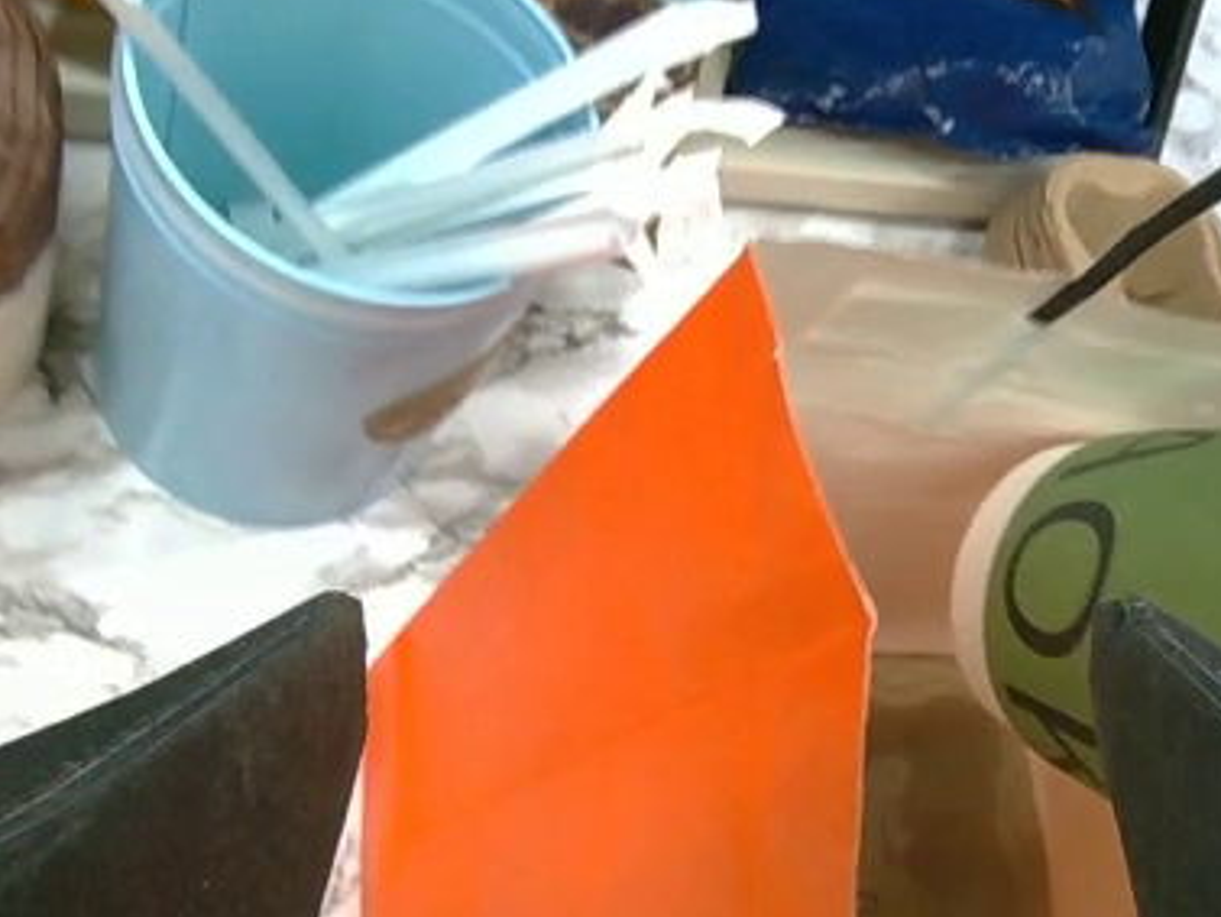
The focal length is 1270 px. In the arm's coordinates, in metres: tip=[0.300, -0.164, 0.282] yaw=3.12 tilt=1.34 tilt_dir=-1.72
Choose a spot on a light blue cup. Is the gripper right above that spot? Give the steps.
Light blue cup: pixel (267, 387)
Going straight down, the gripper lands at: (306, 874)
Offset right in the image ≈ -0.042 m
Offset up in the image ≈ 0.100 m
Image right, in the arm's axes = (cos(yaw), sin(yaw)) = (cos(3.12), sin(3.12)) = (-1.000, 0.022)
Image up, in the arm's axes = (-sin(yaw), cos(yaw)) = (-0.022, -1.000)
Move = offset right * image right + offset up * image up = -0.042 * (-1.000, 0.022) + 0.100 * (-0.022, -1.000) = (0.040, -0.101) m
Goal = tip + move = (0.300, -0.164) + (0.040, -0.101) = (0.340, -0.265) m
Length of the move = sqrt(0.040^2 + (-0.101)^2) = 0.109 m
Lined up (within 0.02 m)? 0.109 >= 0.02, so no
